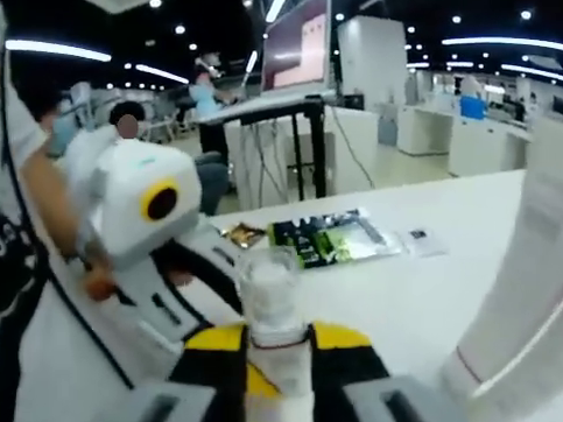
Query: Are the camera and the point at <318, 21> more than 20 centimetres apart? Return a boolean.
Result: True
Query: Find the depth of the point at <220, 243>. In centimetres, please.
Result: 17.7
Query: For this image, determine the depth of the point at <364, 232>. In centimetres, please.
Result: 32.0
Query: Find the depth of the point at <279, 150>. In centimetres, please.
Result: 161.5
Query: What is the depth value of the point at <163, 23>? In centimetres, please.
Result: 283.2
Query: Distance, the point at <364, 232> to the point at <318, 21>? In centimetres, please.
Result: 42.5
